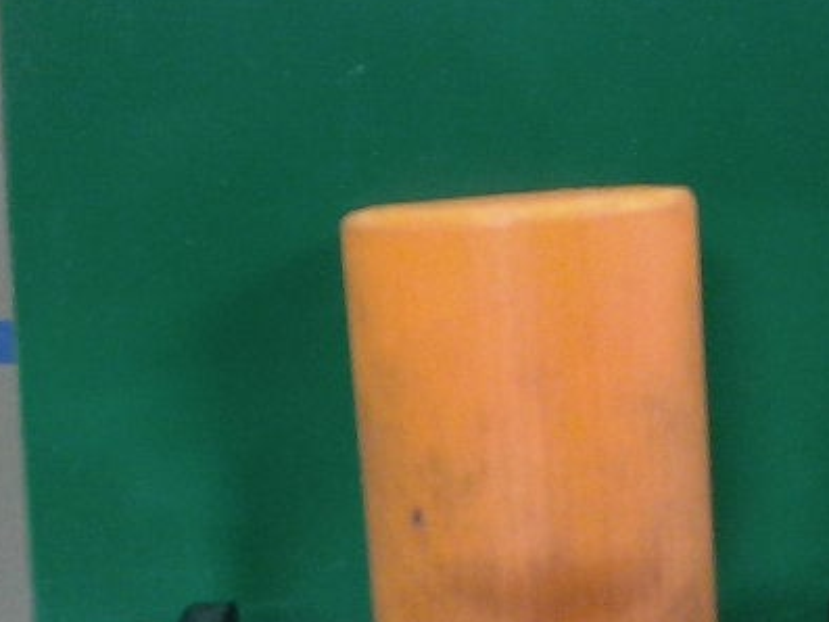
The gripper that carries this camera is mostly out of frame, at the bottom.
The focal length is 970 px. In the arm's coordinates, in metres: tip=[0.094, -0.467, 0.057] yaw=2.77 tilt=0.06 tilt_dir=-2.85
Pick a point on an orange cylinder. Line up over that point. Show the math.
Orange cylinder: at (529, 437)
Where the gripper would land: (528, 620)
Error right in the picture ~ -0.004 m
Error up in the picture ~ 0.040 m
Picture right, in the arm's axes = (cos(yaw), sin(yaw)) = (cos(2.77), sin(2.77)) = (-0.932, 0.363)
Picture up, in the arm's axes = (-sin(yaw), cos(yaw)) = (-0.363, -0.932)
Move = error right * picture right + error up * picture up = -0.004 * (-0.932, 0.363) + 0.040 * (-0.363, -0.932) = (-0.011, -0.039) m
Target = tip + move = (0.094, -0.467) + (-0.011, -0.039) = (0.083, -0.506) m
Length of the move = sqrt((-0.011)**2 + (-0.039)**2) = 0.041 m
Already lined up (within 0.02 m)? 0.041 >= 0.02, so no
